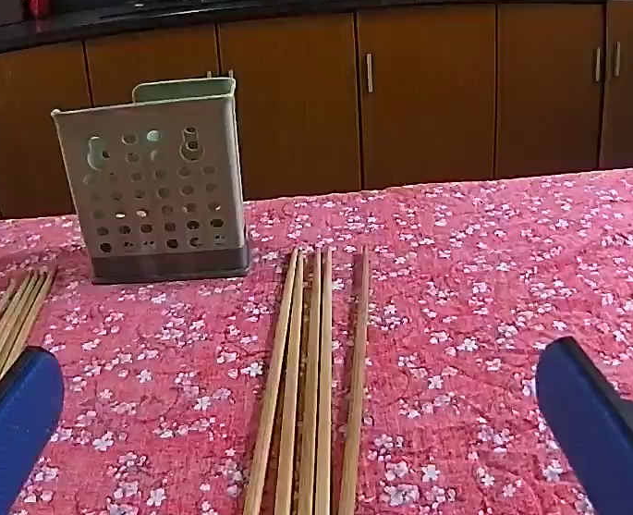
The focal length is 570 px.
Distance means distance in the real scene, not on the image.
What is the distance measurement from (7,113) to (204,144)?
1.392 meters

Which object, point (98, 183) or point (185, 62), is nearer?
point (98, 183)

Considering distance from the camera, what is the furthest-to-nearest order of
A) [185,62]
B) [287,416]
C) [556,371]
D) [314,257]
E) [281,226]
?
[185,62] > [281,226] > [314,257] > [287,416] > [556,371]

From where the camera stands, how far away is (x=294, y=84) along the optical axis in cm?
151.6

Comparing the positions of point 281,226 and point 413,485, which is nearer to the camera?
point 413,485

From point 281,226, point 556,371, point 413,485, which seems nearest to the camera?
point 556,371

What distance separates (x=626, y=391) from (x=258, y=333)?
0.233 m

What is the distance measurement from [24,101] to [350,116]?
3.123 feet

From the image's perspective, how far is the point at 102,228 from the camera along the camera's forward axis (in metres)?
0.418

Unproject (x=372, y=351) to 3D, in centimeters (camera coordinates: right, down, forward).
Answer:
(3.5, 5.8, 34.9)

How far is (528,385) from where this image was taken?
305mm

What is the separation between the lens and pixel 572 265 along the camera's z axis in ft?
1.389

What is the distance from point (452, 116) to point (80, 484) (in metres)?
1.533

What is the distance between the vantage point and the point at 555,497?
23.8cm

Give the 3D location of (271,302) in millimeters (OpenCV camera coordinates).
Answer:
(-32, 32, 404)

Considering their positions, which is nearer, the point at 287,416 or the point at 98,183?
the point at 287,416

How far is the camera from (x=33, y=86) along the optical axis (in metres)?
1.432

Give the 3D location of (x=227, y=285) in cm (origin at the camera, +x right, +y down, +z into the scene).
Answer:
(-6.7, 2.1, 42.8)

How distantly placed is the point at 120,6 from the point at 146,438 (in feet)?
5.781

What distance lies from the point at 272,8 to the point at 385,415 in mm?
1345

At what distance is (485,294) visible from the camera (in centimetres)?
39.8

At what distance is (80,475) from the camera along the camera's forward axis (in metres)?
0.262

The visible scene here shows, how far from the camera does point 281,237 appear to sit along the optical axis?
496 mm
